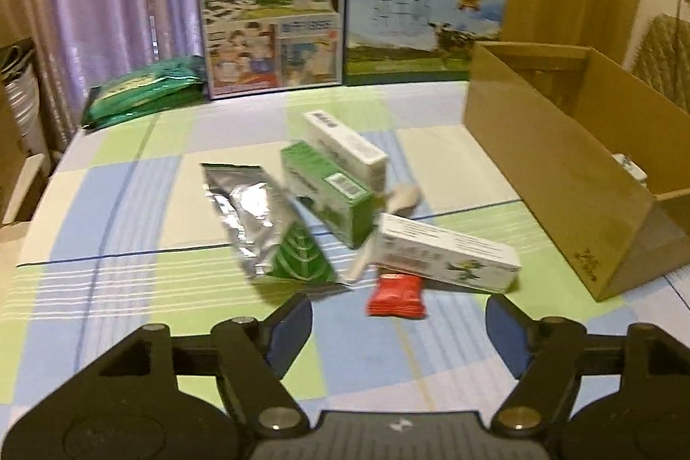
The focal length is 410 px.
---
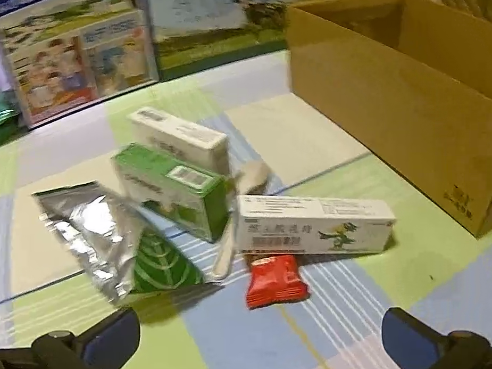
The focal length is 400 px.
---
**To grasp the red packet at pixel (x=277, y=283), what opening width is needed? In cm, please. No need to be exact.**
4 cm

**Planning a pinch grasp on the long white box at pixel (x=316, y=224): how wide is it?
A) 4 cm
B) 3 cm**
A

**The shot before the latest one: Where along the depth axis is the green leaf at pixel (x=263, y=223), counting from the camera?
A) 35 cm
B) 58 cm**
A

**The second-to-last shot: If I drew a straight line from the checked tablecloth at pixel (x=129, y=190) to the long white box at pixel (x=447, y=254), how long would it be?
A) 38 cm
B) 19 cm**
A

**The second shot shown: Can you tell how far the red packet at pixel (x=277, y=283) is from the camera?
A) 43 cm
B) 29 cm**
B

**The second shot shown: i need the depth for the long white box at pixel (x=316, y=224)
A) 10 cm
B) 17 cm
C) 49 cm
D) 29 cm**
D

